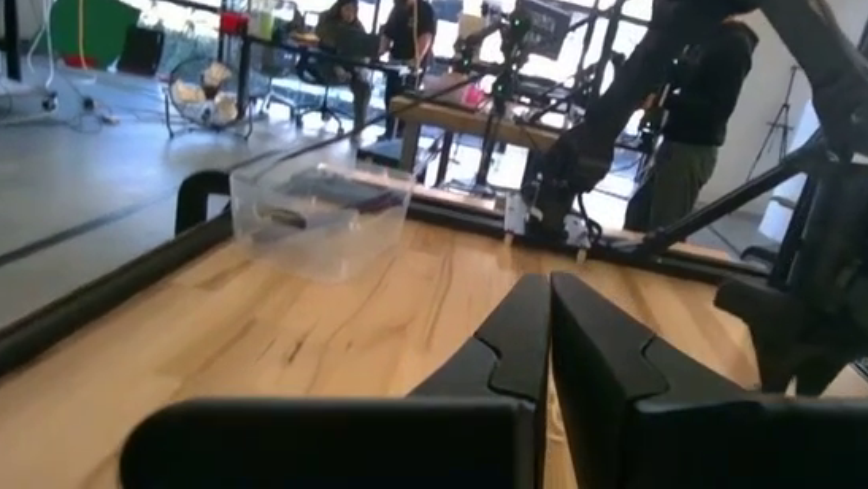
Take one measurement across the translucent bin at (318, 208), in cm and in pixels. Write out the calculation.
True size ~ 19.3 cm
Edge pixels: (231, 199), (401, 233)
Size in pixels = sqrt((401 - 231)**2 + (233 - 199)**2) = 173 px
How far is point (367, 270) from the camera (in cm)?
56.4
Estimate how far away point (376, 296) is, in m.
0.52
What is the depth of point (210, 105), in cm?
355.7
